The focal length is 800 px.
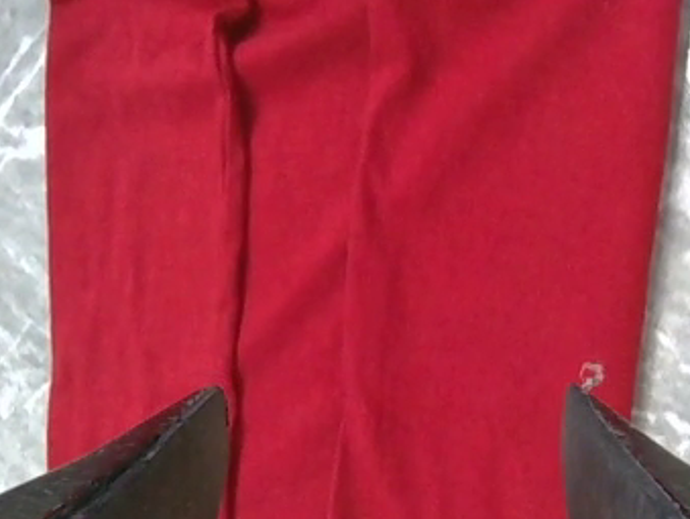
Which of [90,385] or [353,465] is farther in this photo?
[90,385]

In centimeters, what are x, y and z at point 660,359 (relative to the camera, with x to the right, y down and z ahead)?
(9.5, 3.0, 23.2)

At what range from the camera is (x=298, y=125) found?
29.7 cm

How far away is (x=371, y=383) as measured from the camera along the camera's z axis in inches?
11.25

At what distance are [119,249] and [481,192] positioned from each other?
0.561 ft

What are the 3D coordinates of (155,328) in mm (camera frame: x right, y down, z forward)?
(-79, 30, 346)

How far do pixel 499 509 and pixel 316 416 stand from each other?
0.256 feet

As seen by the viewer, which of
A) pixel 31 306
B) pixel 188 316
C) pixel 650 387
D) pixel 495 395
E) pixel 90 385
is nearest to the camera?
pixel 650 387

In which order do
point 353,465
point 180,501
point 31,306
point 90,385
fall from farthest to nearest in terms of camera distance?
1. point 31,306
2. point 90,385
3. point 353,465
4. point 180,501

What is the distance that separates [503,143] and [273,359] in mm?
123

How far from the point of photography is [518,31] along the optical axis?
24.5 cm

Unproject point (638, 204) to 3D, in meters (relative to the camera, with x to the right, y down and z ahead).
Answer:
(0.087, -0.016, 0.231)

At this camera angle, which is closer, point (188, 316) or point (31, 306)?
point (188, 316)

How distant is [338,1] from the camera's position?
0.282 m

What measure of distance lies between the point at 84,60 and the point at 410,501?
0.228 metres

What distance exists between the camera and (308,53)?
0.291 meters

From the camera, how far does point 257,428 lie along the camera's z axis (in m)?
0.317

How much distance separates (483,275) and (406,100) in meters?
0.064

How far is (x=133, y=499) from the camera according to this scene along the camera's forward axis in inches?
4.04

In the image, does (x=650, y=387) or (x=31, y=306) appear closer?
(x=650, y=387)

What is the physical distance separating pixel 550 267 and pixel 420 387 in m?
0.063

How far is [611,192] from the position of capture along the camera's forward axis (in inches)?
9.23

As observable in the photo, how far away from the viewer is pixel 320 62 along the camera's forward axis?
0.945 ft
